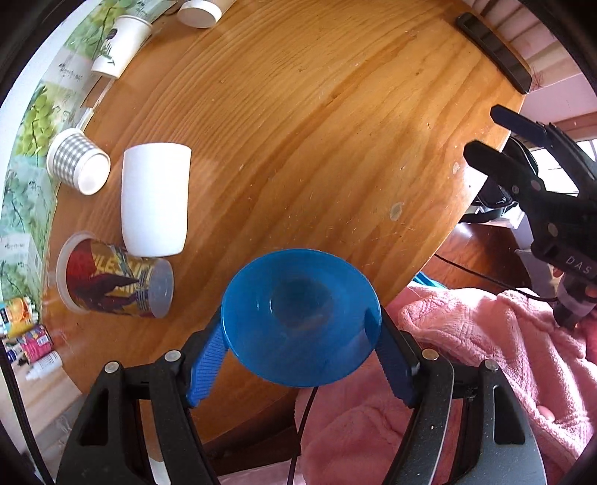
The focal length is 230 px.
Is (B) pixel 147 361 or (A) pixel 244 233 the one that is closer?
(A) pixel 244 233

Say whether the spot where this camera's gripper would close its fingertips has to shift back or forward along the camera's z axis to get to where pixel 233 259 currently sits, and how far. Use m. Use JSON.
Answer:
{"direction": "forward", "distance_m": 0.073}

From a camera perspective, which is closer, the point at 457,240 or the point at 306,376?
the point at 306,376

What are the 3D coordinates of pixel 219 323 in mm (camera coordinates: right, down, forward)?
(-37, 34, 97)

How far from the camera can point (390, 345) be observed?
85 millimetres

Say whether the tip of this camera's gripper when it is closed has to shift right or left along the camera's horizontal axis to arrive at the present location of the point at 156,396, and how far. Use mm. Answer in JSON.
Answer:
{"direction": "left", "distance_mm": 45}

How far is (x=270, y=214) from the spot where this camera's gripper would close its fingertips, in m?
0.095

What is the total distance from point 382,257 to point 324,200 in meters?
0.072

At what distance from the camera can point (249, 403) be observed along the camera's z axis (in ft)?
0.754

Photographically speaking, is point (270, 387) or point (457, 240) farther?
point (457, 240)

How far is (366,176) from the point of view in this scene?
7.33 inches

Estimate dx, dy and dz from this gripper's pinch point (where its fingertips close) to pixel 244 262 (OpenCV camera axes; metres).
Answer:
(-0.049, -0.023, 0.073)

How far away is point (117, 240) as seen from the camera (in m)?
0.208

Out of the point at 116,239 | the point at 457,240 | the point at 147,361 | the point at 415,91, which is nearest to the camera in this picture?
the point at 415,91

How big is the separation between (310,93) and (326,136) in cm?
4.8

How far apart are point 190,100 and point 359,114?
0.172 metres

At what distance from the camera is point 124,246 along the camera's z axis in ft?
0.684

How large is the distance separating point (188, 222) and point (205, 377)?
161 millimetres

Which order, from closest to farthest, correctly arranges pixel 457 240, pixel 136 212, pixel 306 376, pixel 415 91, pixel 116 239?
pixel 306 376
pixel 136 212
pixel 415 91
pixel 116 239
pixel 457 240

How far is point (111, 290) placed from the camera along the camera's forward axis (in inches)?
5.70

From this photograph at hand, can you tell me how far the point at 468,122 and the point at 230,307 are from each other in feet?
0.919

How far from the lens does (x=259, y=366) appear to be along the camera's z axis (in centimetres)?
10.0

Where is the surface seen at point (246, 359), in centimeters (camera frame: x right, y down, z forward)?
(-2.5, 5.3, 9.9)

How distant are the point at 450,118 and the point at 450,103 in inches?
0.80

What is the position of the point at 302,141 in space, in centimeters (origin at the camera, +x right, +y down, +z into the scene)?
(0.3, -9.4, 18.5)

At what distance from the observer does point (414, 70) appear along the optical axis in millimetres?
165

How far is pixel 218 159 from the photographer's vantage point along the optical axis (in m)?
0.190
